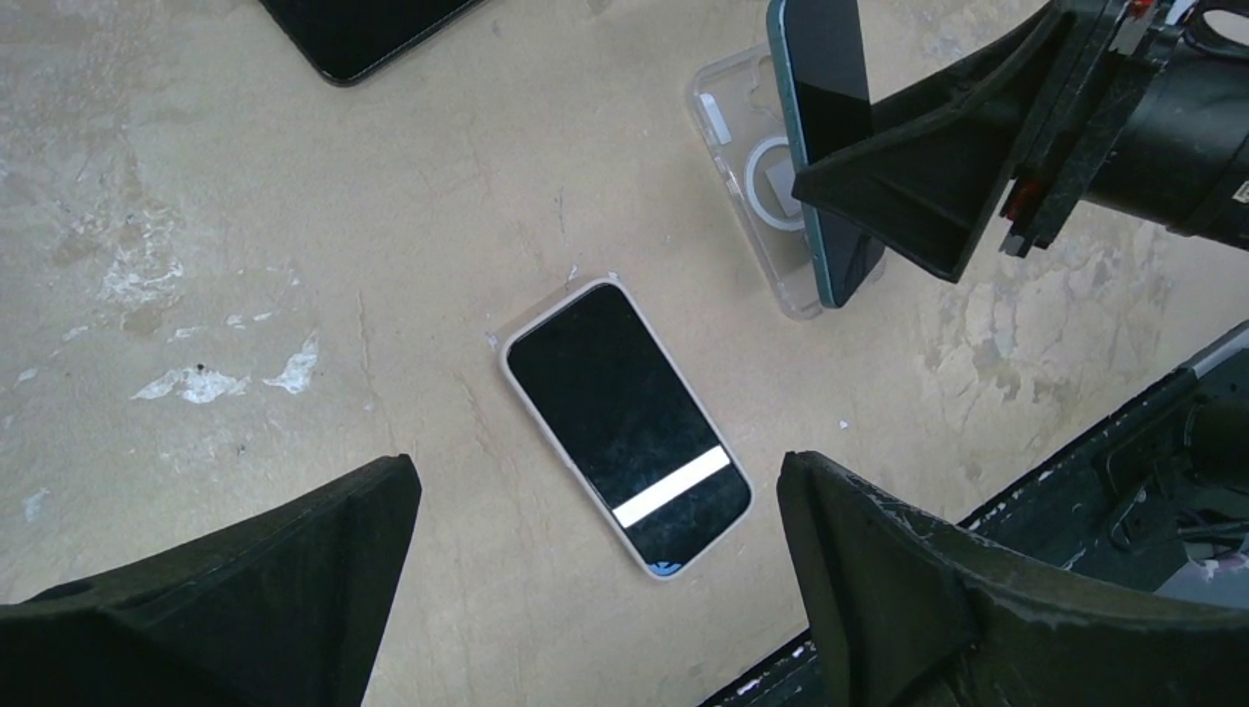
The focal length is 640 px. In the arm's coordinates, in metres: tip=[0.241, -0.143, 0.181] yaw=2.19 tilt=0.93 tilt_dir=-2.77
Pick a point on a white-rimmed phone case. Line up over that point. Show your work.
White-rimmed phone case: pixel (604, 280)
Going straight down, the gripper lands at: (505, 430)
Offset right in the picture ≈ 0.046 m
Offset up in the picture ≈ 0.075 m
Picture right, in the arm's axes = (cos(yaw), sin(yaw)) = (cos(2.19), sin(2.19)) = (-0.580, 0.814)
Picture up, in the arm's axes = (-sin(yaw), cos(yaw)) = (-0.814, -0.580)
Move = offset right · picture right + offset up · picture up = 0.046 · (-0.580, 0.814) + 0.075 · (-0.814, -0.580) = (-0.088, -0.006) m
New position = tip + move = (0.241, -0.143) + (-0.088, -0.006) = (0.153, -0.149) m
Distance to move = √((-0.088)² + (-0.006)²) = 0.088 m
Lined up before moving (within 0.02 m)? 0.088 ≥ 0.02, so no
